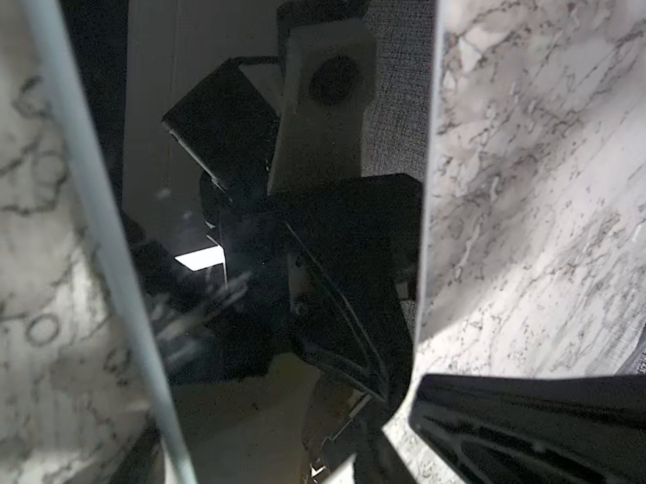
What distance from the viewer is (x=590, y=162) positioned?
9.41 inches

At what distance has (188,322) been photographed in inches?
3.17

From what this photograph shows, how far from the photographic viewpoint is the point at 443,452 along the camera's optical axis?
0.15m

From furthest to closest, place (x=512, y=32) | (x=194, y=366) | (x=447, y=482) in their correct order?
(x=447, y=482), (x=512, y=32), (x=194, y=366)

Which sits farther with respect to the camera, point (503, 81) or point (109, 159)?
point (503, 81)

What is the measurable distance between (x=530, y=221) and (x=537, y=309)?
0.07m

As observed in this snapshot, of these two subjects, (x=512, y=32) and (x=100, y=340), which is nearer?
(x=100, y=340)

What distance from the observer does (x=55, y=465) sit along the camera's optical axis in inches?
3.16

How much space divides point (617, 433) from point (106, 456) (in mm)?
119

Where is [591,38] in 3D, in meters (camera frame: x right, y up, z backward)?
(0.100, 0.074, -0.186)

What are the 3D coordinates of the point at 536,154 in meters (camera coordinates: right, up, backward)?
(0.080, 0.032, -0.188)

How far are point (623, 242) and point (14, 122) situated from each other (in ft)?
1.27

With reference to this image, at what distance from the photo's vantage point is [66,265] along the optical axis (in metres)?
0.07

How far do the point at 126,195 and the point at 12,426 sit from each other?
0.136 ft

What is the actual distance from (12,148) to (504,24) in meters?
0.13

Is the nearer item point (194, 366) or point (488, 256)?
point (194, 366)

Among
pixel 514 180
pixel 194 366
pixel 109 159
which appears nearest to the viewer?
pixel 109 159

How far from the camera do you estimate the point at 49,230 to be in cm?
6.4

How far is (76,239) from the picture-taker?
2.64 inches

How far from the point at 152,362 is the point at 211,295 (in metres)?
0.01

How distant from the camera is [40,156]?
0.06 metres

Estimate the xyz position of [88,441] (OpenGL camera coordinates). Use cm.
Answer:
(-4.4, -3.5, -8.3)

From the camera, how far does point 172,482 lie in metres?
0.10
